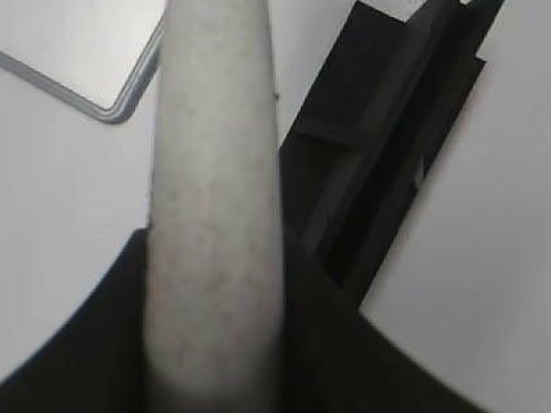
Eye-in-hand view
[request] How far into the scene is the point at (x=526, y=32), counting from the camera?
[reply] Its depth is about 36.2 cm.
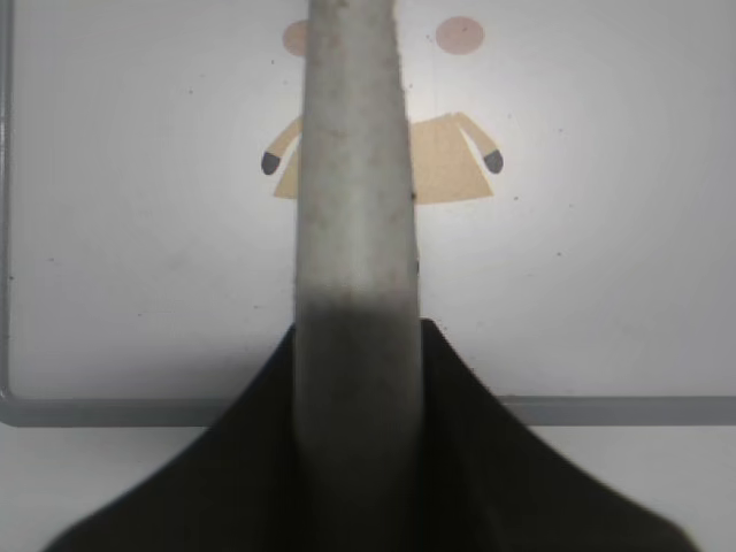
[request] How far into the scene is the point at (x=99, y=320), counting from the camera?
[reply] Its depth is about 16.0 cm.
